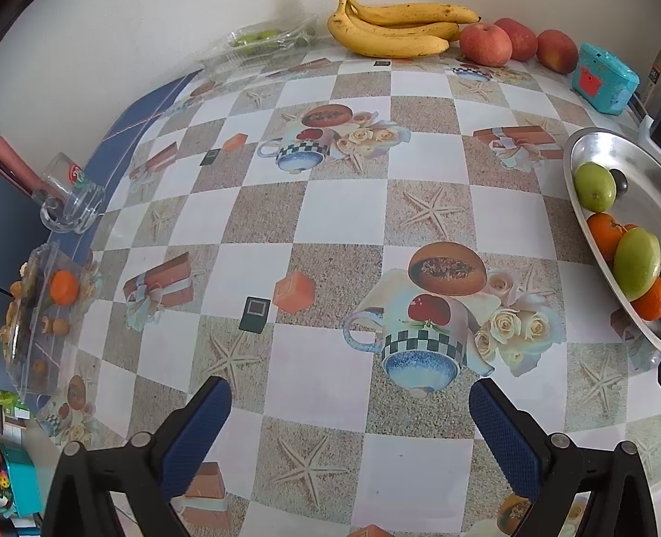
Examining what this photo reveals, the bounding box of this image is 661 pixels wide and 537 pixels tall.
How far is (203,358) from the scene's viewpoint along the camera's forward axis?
18.7cm

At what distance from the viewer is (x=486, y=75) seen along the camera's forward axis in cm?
25.9

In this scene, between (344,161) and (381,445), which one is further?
(344,161)

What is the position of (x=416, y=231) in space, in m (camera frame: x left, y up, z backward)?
(-0.059, 0.026, -0.192)

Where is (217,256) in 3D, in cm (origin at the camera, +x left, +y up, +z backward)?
(9.2, 1.1, -22.1)

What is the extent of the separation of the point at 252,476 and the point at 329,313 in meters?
0.121

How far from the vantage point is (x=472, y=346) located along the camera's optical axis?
152mm

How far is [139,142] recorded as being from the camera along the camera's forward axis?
0.352 meters

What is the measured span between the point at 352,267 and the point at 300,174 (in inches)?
4.03

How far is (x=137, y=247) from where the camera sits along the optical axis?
255 mm

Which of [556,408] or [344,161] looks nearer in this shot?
[556,408]

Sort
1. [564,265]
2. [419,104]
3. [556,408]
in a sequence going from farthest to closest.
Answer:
1. [419,104]
2. [564,265]
3. [556,408]

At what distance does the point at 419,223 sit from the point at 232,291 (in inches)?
5.66

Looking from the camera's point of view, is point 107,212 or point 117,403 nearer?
point 117,403

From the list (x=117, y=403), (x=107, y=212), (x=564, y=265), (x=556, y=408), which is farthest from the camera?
(x=107, y=212)

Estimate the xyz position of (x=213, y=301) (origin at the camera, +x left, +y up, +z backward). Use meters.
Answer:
(0.089, -0.024, -0.204)

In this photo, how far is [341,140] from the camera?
246 millimetres

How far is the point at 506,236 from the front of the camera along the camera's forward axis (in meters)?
0.176

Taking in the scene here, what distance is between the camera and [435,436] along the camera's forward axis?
0.444 ft

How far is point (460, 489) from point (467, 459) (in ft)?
0.066

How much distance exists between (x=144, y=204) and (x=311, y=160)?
0.208 metres

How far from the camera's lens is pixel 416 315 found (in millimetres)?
167

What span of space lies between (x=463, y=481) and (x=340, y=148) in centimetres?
26.9
